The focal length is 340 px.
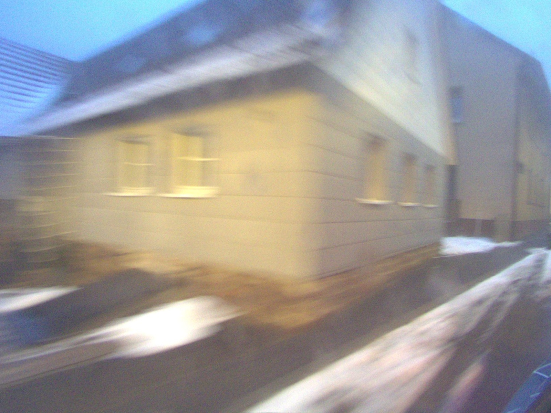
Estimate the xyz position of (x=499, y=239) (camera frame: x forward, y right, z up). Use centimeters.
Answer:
(1203, 778, -110)

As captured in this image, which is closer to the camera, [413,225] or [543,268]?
[413,225]

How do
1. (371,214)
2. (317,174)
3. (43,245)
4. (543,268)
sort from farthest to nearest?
(543,268) → (43,245) → (371,214) → (317,174)

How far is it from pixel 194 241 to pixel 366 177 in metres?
2.53

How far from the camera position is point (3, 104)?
11298mm

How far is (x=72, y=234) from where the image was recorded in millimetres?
6928

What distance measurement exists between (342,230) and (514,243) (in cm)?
1092

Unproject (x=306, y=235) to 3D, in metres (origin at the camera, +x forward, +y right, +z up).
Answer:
(3.59, 0.32, -0.29)

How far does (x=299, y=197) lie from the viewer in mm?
3653

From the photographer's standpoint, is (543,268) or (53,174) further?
(543,268)

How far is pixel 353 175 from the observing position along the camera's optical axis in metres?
4.40

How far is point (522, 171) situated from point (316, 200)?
46.4ft

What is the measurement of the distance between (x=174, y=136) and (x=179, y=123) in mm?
205

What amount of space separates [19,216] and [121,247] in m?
2.87

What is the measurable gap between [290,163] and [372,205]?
175cm

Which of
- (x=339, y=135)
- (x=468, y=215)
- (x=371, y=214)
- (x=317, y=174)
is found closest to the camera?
(x=317, y=174)

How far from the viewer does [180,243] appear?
483 cm

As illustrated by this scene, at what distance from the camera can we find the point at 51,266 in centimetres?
646

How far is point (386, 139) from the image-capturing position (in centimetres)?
540

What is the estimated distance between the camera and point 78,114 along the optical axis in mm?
6198

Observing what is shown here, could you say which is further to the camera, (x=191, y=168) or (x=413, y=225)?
(x=413, y=225)

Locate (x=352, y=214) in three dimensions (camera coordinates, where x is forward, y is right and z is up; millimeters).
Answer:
(4396, 989, -104)

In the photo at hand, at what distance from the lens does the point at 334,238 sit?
157 inches
